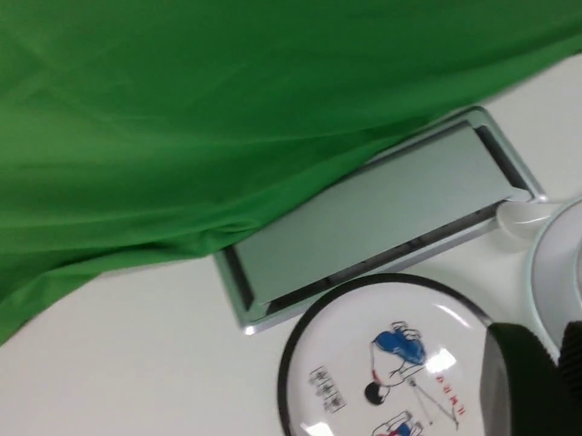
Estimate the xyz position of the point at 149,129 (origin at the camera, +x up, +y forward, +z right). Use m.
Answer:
(0.064, 0.404, -0.101)

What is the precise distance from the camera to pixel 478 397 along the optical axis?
42.0cm

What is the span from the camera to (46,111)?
0.368 meters

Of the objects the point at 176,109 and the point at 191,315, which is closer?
the point at 176,109

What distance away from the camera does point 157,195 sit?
1.547 feet

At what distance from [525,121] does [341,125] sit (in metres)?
0.178

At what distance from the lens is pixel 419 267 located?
1.551 feet

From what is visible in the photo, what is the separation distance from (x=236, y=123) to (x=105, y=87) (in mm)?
103

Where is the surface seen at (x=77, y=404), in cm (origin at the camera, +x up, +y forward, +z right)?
(-16.2, 49.0, -18.4)

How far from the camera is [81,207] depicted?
0.449 m

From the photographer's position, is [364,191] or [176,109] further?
[364,191]

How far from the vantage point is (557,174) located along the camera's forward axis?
47.9cm

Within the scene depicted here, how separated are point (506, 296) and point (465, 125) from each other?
167 mm

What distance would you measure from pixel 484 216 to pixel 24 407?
43.8 centimetres

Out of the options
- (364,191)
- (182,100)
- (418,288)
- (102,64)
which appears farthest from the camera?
(364,191)

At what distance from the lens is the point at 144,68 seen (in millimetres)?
360

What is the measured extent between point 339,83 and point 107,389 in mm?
329

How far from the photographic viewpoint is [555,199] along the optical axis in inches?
18.49

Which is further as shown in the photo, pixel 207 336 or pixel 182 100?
pixel 207 336

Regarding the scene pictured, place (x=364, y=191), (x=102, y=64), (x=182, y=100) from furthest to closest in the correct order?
(x=364, y=191) > (x=182, y=100) > (x=102, y=64)

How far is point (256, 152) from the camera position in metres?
0.475

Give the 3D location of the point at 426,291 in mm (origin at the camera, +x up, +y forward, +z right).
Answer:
(-62, 449, 113)

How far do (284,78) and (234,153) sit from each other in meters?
0.084
